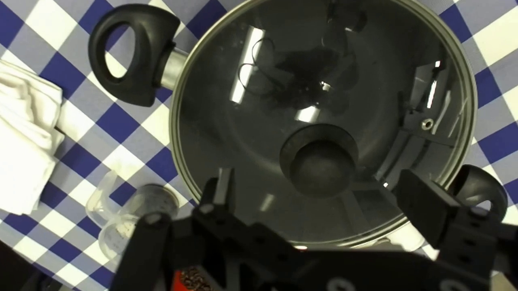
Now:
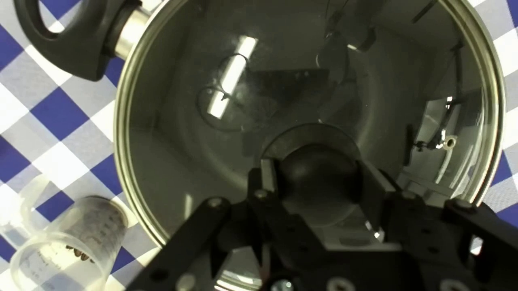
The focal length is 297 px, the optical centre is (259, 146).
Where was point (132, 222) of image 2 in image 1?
[183, 202]
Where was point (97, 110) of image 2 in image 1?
[145, 117]
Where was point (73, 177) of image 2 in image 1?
[133, 170]
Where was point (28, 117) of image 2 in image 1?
[95, 128]
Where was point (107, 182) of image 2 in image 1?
[160, 172]
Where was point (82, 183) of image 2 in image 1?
[141, 174]
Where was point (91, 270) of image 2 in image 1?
hidden
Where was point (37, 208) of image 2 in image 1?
[110, 196]
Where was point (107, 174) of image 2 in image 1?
[158, 166]
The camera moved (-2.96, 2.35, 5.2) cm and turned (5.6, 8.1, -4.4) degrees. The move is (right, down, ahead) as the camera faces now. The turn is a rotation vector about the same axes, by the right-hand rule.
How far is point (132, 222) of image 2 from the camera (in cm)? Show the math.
Same point in image 1: (183, 202)
Lens distortion: small
With the camera's turn undone = (183, 202) rotated by (-5.6, -8.1, 4.4) degrees = (128, 228)
Disparity in y = 228 − 222 = 6 px, too small to triangulate
Depth by eye ≈ 35.9 cm
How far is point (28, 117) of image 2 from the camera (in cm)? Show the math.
Same point in image 1: (95, 128)
Lens distortion: small
With the camera's turn undone = (95, 128) rotated by (-5.6, -8.1, 4.4) degrees = (37, 141)
Disparity in y = 141 − 117 = 24 px
Pixels from centre = 141 − 146 = -5 px
Depth = (focal length × move down − pixels from centre × move ahead) ÷ disparity = (297 × 2.35 − (-5) × 5.2) ÷ 24 = (697.95 − (-26)) ÷ 24 = 723.95 ÷ 24 = 30.2 cm
